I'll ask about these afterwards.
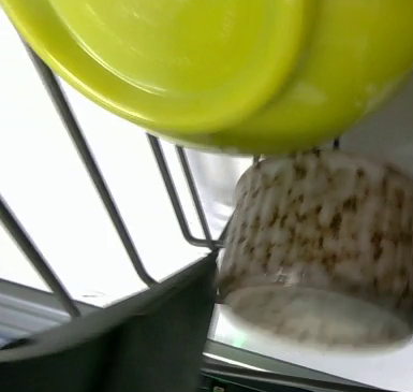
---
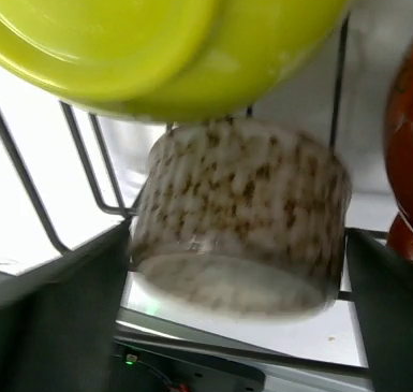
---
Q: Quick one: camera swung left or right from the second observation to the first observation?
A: left
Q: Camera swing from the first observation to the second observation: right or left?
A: right
